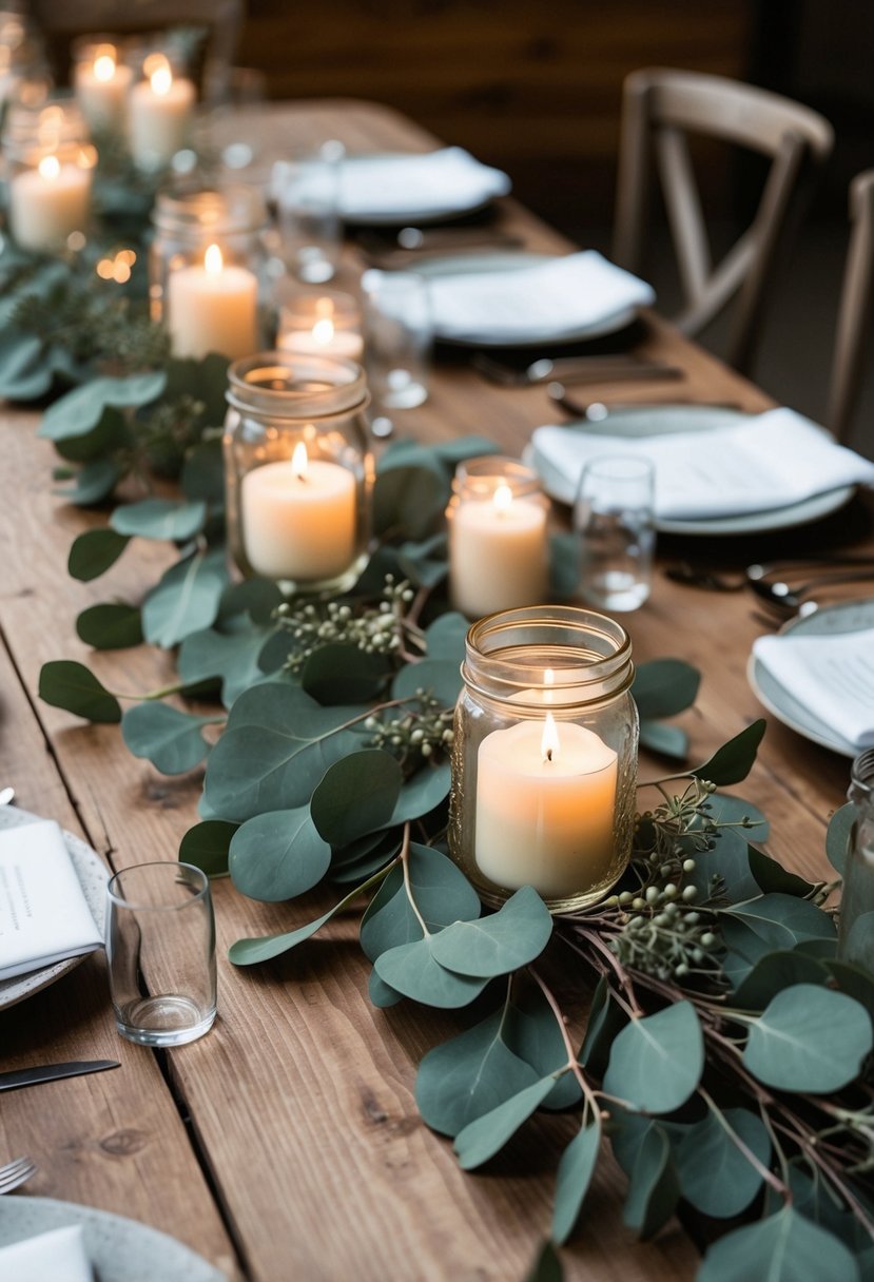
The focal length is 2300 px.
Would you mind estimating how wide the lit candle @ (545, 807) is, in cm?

7 centimeters

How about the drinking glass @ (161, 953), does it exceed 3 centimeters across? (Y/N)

Y

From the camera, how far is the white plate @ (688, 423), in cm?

181 centimeters

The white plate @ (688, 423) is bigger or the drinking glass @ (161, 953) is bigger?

The white plate

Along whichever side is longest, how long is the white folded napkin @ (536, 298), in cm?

20 centimeters

